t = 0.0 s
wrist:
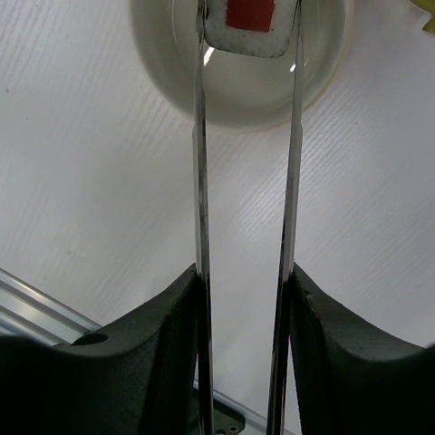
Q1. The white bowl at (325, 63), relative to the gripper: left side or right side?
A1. Right

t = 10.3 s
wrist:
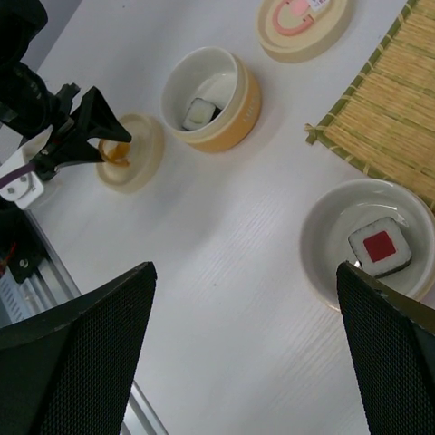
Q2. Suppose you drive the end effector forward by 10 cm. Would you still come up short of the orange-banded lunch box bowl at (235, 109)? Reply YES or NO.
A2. YES

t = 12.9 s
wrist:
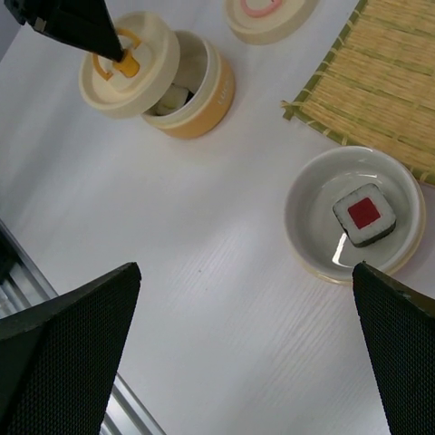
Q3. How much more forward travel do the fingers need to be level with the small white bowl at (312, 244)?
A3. 11.0 cm

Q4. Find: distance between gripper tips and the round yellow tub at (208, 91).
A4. 27.9 cm

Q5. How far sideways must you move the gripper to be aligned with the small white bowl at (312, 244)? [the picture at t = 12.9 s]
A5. 5.8 cm right

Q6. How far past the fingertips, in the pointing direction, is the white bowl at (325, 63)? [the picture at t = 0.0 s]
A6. 9.8 cm

